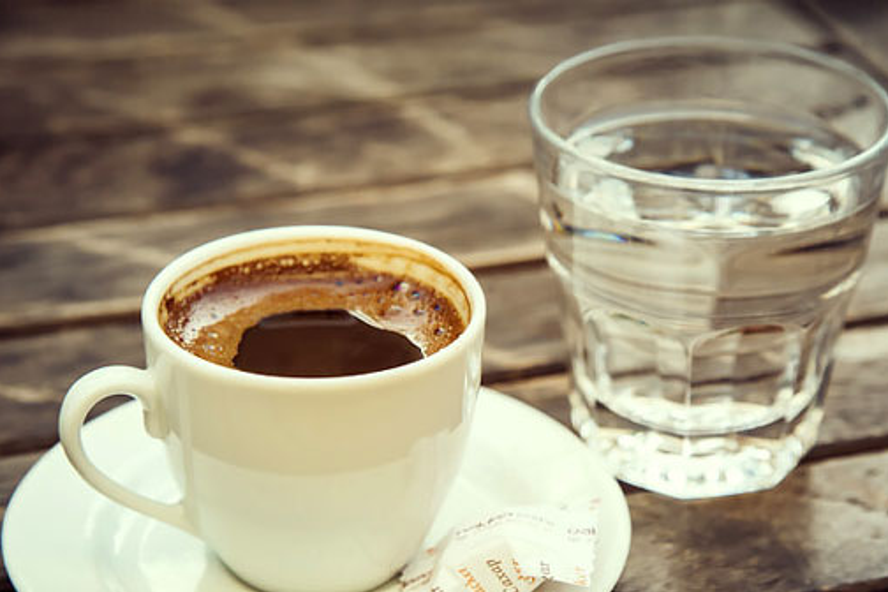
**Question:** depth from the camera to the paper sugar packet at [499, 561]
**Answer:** Looking through the camera, the paper sugar packet at [499, 561] is about 39.5 cm away.

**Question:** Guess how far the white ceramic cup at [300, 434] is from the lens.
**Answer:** The estimated depth of the white ceramic cup at [300, 434] from the camera is 38.0 cm.

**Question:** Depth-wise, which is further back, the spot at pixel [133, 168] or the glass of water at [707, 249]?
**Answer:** Comparing how far the spot at pixel [133, 168] and the glass of water at [707, 249] are from the camera, the farther is the spot at pixel [133, 168].

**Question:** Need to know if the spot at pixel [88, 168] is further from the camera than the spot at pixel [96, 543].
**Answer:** Yes.

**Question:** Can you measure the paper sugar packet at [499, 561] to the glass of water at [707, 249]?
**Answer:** The paper sugar packet at [499, 561] and the glass of water at [707, 249] are 8.5 cm apart.

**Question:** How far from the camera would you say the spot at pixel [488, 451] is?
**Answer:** The camera is separated from the spot at pixel [488, 451] by 44.7 cm.

